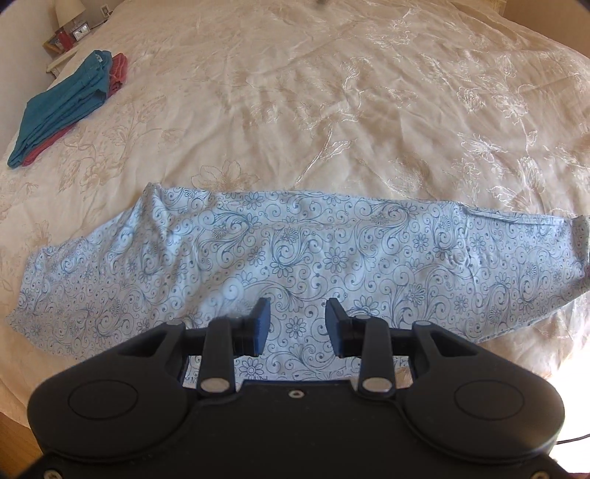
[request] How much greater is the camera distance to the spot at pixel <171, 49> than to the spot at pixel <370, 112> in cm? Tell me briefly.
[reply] The spot at pixel <171, 49> is farther by 13.7 cm.
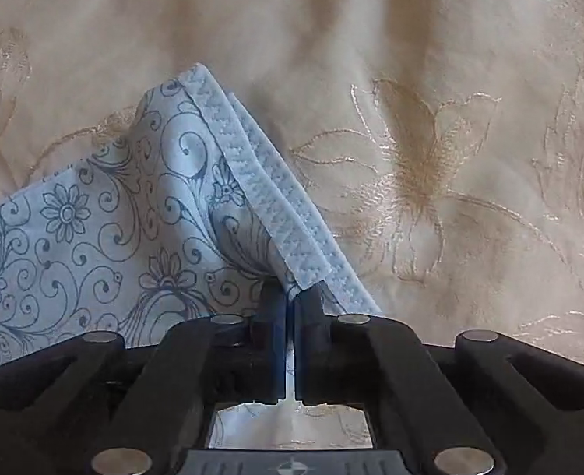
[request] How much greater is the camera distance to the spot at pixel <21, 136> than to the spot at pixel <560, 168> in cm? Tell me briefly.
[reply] The spot at pixel <21, 136> is farther by 2.8 cm.
